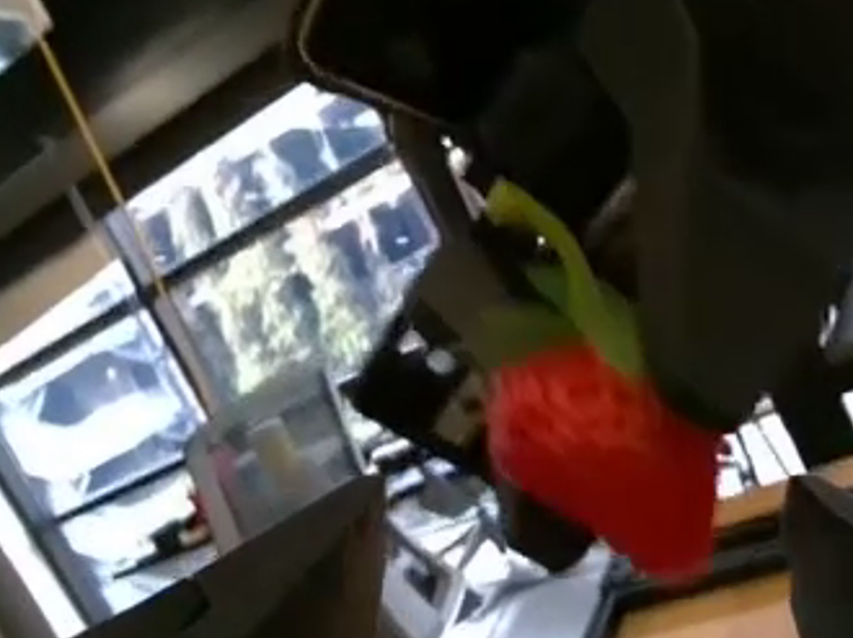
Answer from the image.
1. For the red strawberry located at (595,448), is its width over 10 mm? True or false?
true
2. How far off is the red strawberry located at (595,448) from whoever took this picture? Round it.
around 11 cm
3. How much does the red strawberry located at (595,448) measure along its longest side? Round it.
around 4 cm
